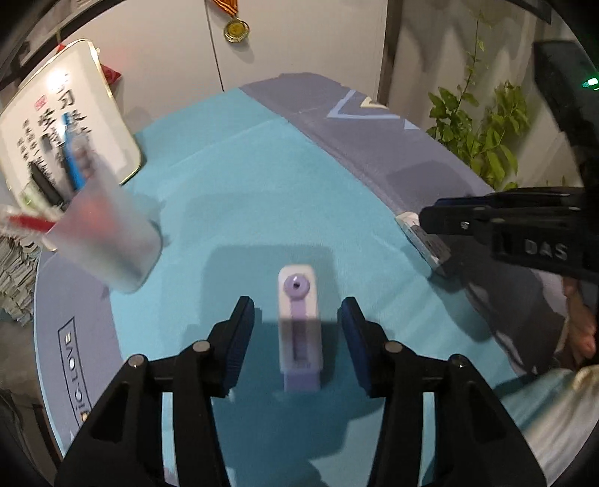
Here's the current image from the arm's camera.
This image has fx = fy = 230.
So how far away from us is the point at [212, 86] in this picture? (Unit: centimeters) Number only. 44.4
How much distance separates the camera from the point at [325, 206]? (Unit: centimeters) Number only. 18.4
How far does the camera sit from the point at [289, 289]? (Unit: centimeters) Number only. 13.2
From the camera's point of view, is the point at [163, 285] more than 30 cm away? No
